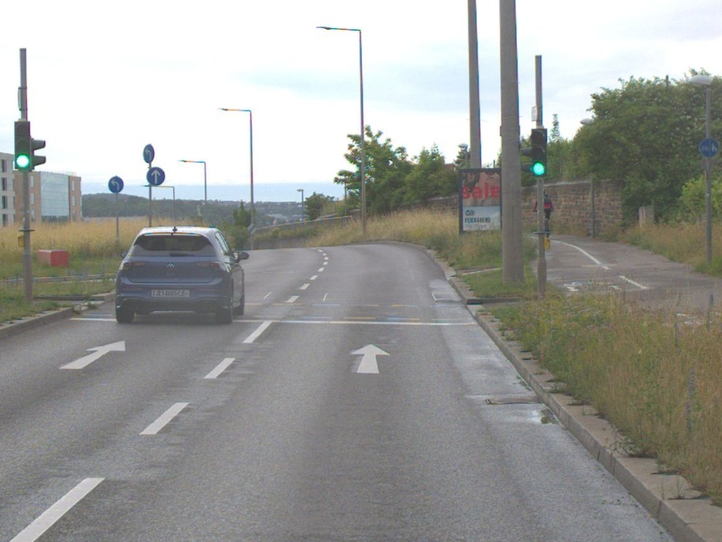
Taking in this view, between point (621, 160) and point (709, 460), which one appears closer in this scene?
point (709, 460)

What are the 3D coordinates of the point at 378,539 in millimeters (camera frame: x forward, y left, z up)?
(10834, -91, -1337)

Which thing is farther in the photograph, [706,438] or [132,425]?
[132,425]

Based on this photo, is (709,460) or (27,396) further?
(27,396)

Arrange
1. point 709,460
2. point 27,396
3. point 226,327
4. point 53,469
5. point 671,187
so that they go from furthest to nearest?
point 671,187 > point 226,327 > point 27,396 > point 53,469 > point 709,460

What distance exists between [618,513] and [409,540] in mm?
1730

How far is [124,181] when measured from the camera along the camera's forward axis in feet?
253

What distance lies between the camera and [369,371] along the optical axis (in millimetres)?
22800

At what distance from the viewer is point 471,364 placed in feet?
78.8

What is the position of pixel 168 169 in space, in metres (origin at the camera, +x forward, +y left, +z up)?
(68.15, 6.08, 3.17)

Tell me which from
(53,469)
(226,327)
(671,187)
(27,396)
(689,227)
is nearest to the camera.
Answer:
(53,469)

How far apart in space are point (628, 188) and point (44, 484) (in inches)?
2447

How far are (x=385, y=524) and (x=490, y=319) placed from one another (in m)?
21.7

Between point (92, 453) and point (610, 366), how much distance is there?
19.8 feet

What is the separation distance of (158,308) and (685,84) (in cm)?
4114

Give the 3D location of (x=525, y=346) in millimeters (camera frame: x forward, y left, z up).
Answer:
(26004, -1974, -899)

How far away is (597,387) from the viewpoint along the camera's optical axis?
61.0 feet

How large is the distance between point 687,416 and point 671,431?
47 cm

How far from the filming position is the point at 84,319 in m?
31.2

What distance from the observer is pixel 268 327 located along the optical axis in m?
30.2

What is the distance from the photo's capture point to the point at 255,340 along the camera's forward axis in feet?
90.0

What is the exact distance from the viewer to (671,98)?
69.6 m

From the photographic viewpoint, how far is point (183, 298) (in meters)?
31.3
